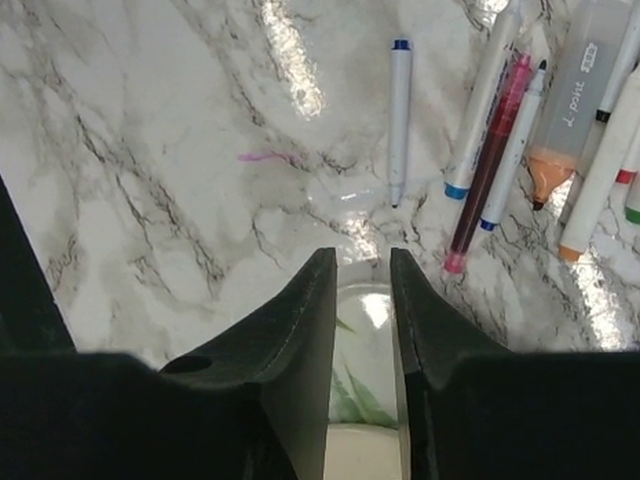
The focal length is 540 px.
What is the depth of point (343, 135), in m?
0.286
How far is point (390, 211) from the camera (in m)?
0.290
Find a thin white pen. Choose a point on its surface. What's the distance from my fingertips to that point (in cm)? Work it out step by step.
Where the fingertips would meet: pixel (362, 261), depth ≈ 14.9 cm
Thin white pen: pixel (511, 160), depth ≈ 26.5 cm
Ahead = object depth - fingertip depth = 26.5 - 14.9 = 11.6 cm
Right of the fingertips ≈ 6.8 cm
Down from the fingertips ≈ -3.4 cm
Distance = sqrt(ahead^2 + right^2 + down^2) = sqrt(11.6^2 + 6.8^2 + (-3.4)^2) = 13.9 cm
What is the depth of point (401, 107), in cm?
27.3
